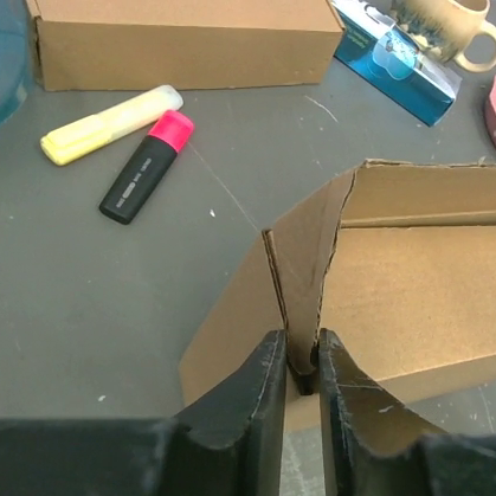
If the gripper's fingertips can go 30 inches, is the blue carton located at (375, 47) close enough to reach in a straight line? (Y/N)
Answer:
Y
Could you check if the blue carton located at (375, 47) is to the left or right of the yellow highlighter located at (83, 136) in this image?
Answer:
right
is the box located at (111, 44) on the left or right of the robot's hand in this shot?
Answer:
left
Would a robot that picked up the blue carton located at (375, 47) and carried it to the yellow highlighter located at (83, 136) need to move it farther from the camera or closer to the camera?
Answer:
closer
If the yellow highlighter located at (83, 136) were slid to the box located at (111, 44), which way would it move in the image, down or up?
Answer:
up
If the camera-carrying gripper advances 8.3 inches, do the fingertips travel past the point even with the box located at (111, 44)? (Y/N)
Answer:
N
